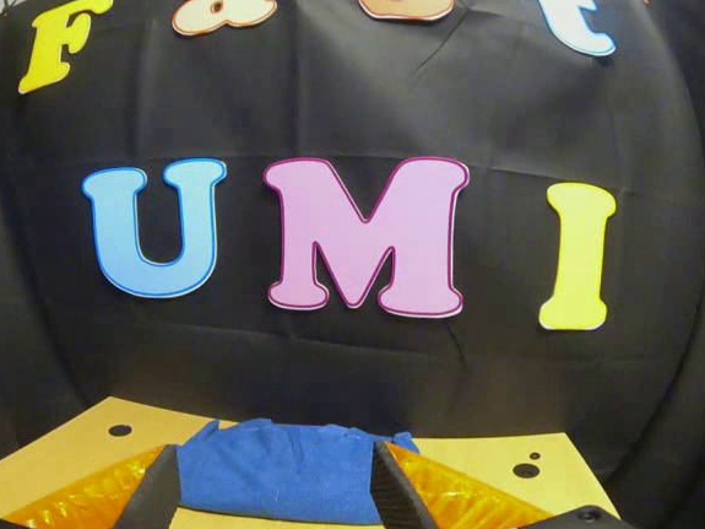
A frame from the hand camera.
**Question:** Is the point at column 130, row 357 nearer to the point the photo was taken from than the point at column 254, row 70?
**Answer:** No.

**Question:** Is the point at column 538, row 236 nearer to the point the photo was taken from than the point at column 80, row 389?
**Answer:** Yes.

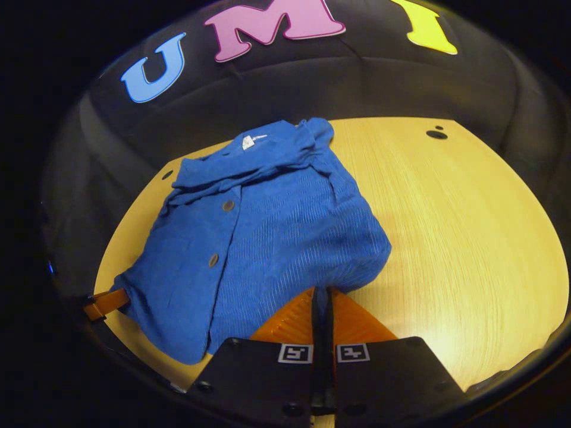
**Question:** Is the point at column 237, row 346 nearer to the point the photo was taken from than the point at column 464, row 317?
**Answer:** Yes.

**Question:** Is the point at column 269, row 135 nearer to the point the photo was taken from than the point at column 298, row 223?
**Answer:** No.

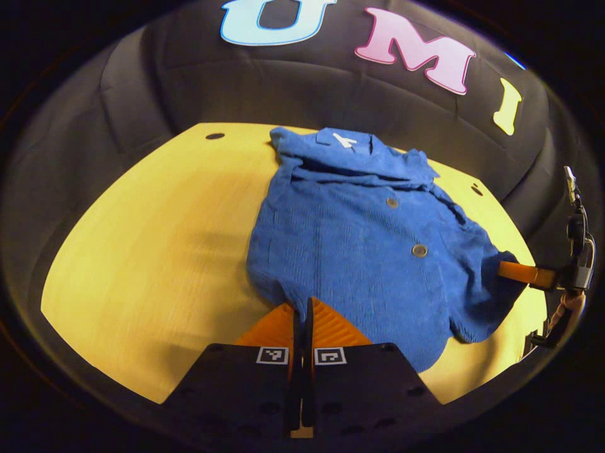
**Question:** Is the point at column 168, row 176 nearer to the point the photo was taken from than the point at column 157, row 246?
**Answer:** No.

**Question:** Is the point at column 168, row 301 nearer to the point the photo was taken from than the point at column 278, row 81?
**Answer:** Yes.

